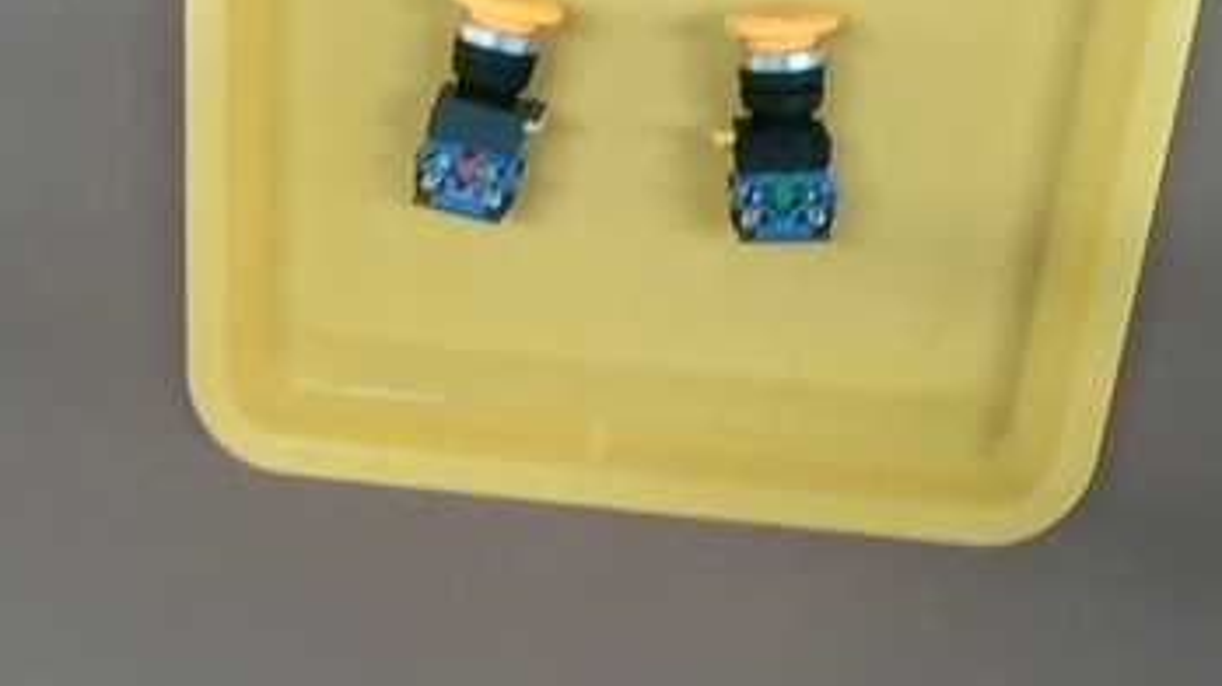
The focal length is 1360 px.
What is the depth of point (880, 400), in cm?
51.7
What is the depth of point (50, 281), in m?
0.529
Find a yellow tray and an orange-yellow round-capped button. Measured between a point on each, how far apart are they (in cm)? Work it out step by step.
Yellow tray: pixel (898, 376), depth ≈ 51.3 cm
Orange-yellow round-capped button: pixel (516, 8), depth ≈ 45.2 cm
Offset in the image plane ≈ 19.0 cm
Depth offset = 51.3 - 45.2 = 6.1 cm
Straight-line distance = sqrt(offset in the image plane^2 + depth offset^2) = sqrt(19.0^2 + 6.1^2) = 20.0 cm
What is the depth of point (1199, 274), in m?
0.489
